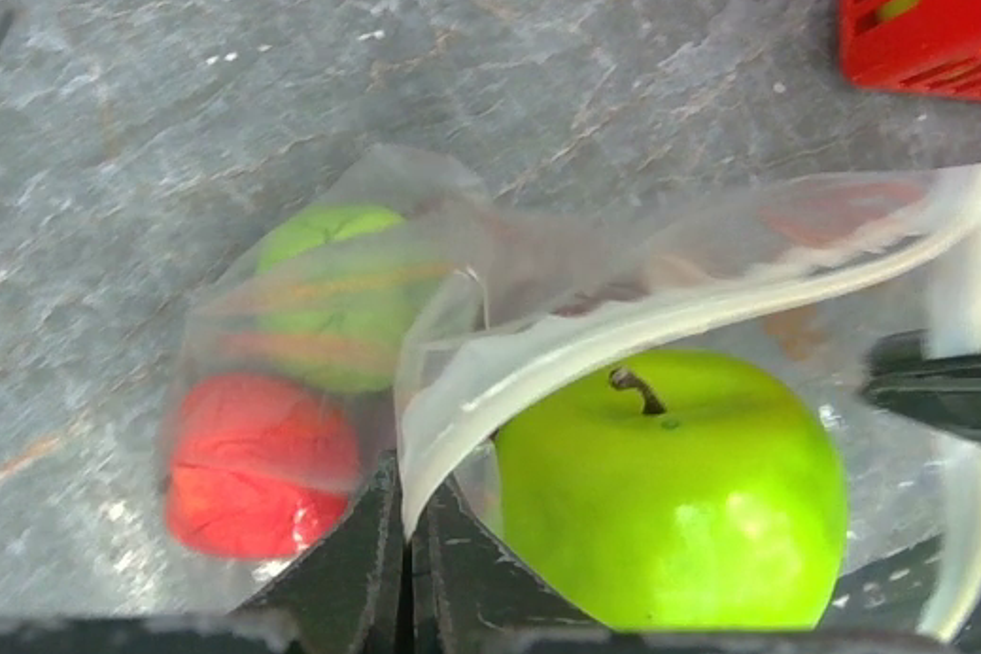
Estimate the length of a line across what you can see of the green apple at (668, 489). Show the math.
Real size ≈ 7.5 cm
Edge pixels: (502, 492), (844, 487)
Size in pixels = √((844 − 502)² + (492 − 487)²) = 342 px
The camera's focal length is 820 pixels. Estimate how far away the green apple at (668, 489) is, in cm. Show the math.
Distance from the camera = focal length × real size / size in pixels = 820 × 7.5 / 342 = 18.0 cm
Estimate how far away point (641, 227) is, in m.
0.350
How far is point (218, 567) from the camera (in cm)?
31.4
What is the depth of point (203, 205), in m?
0.317
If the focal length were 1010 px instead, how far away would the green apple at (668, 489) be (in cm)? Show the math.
Distance from the camera = focal length × real size / size in pixels = 1010 × 7.5 / 342 = 22.1 cm
